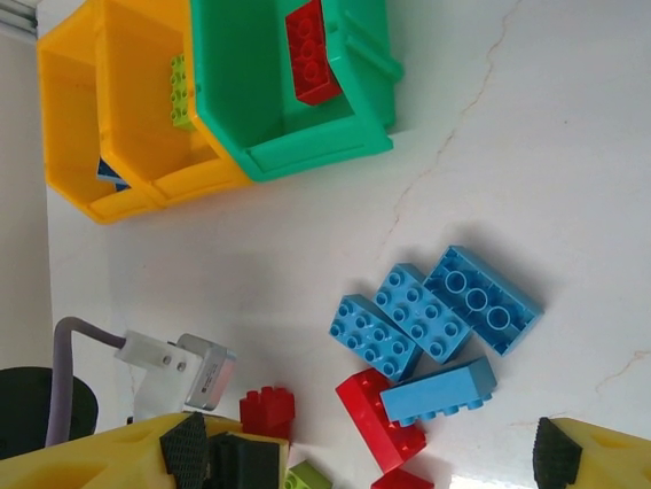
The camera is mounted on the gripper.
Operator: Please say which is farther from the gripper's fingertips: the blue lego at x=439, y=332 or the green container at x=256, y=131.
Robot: The green container.
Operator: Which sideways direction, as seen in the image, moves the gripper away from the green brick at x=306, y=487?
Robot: Right.
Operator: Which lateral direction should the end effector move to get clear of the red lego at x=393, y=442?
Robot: Left.
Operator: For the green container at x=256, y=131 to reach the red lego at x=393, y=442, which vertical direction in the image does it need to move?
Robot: Down.
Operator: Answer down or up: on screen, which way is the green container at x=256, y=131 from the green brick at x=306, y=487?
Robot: Up.
